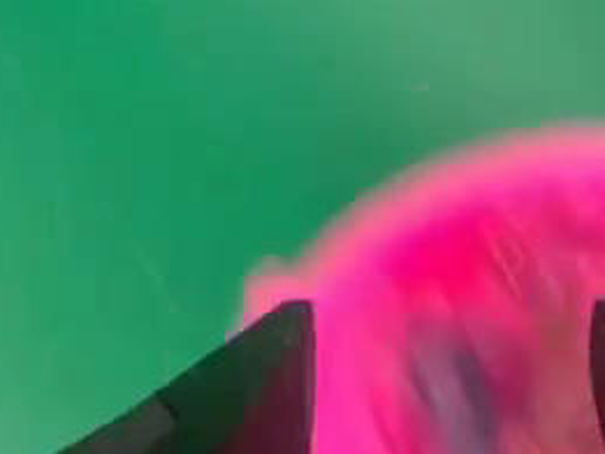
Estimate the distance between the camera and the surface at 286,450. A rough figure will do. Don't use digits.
Eight centimetres

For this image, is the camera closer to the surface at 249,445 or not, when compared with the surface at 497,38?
Yep

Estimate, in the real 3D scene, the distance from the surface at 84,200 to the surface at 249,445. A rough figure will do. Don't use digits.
Twenty-one centimetres

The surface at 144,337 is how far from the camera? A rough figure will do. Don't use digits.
Twenty-seven centimetres

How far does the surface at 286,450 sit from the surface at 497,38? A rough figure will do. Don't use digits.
Nineteen centimetres

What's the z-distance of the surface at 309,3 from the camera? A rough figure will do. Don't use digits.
Twenty-five centimetres

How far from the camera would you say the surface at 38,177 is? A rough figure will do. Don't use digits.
Twenty-seven centimetres

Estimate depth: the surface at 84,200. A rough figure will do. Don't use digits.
Twenty-six centimetres

